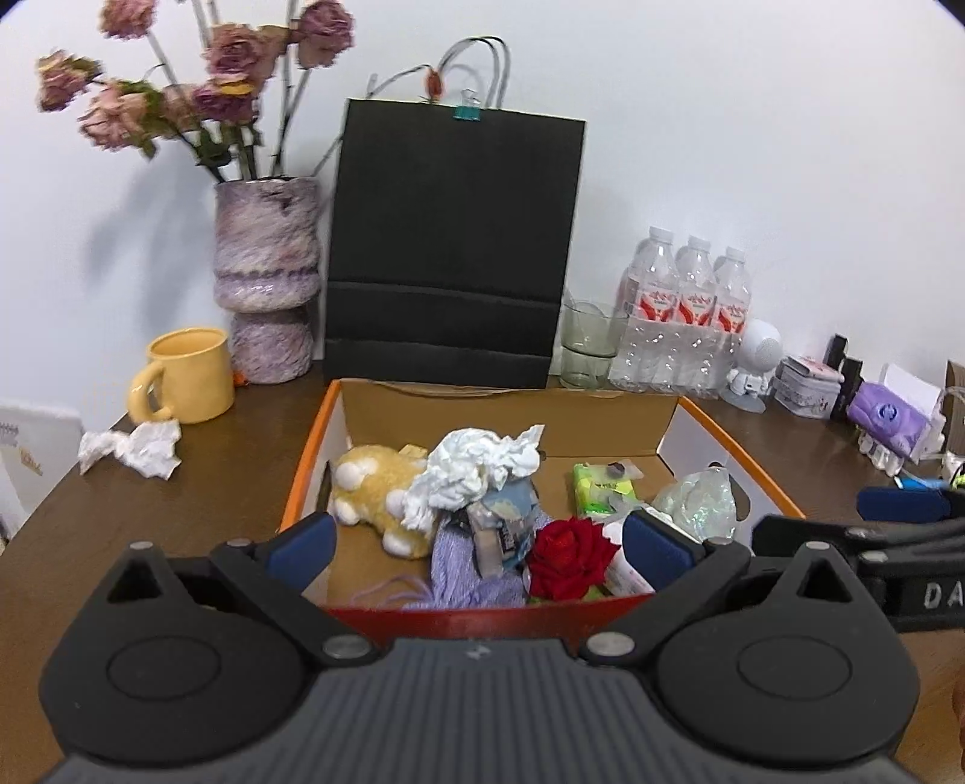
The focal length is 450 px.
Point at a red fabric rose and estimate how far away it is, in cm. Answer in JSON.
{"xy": [567, 559], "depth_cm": 24.6}
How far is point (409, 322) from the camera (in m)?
0.47
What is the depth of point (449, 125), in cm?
39.8
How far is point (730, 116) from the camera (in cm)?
47.2
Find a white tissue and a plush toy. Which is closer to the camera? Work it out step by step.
White tissue: pixel (470, 461), depth ≈ 23.7 cm
Plush toy: pixel (370, 477), depth ≈ 28.9 cm
Compare the depths: 23.7 < 28.9
Closer: white tissue
